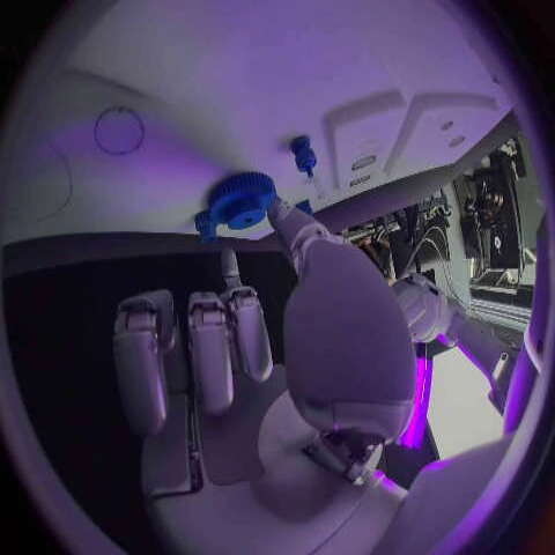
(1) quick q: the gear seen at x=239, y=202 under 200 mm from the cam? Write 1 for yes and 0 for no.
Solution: 1
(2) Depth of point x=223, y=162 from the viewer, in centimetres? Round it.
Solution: Roughly 9 cm from the viewpoint.
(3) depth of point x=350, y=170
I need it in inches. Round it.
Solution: I'd say 5 in.
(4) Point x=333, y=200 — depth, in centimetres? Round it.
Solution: Depth: 21 cm.
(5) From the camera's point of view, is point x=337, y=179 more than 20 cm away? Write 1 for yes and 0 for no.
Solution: 0
